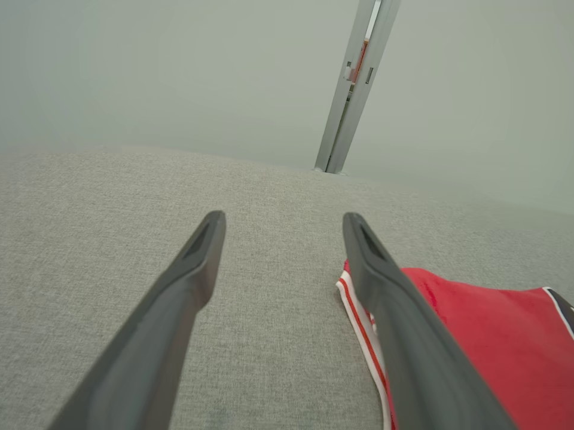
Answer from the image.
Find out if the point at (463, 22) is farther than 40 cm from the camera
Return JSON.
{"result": true}
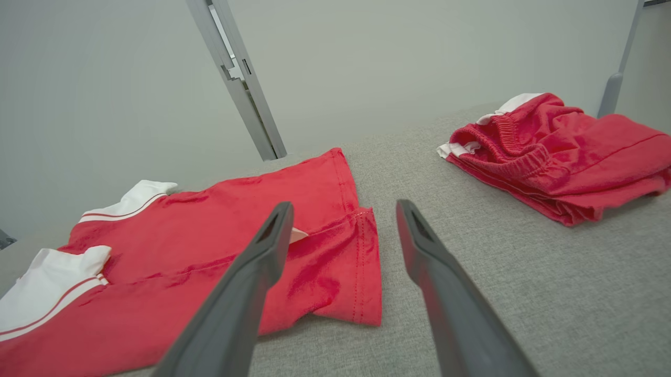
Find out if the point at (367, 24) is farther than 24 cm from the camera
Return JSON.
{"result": true}
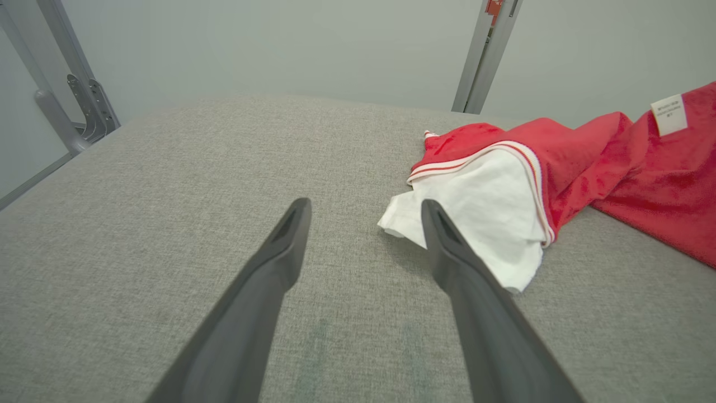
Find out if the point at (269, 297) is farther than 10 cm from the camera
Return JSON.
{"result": false}
